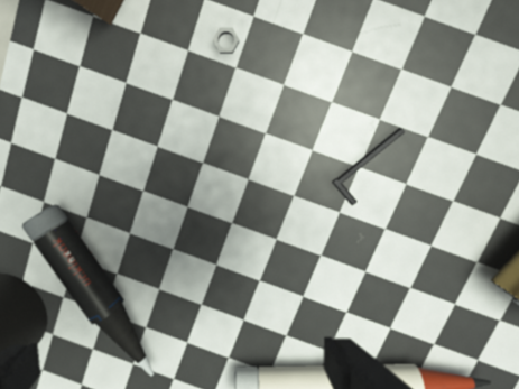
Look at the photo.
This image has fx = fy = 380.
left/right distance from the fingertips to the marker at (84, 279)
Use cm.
About 5.0 centimetres to the left.
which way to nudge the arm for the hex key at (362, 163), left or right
Looks like right.
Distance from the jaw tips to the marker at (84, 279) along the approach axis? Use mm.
About 70 millimetres.
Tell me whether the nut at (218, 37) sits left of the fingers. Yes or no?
no
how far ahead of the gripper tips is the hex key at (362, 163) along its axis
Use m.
About 0.072 metres.
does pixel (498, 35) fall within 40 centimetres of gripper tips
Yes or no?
yes
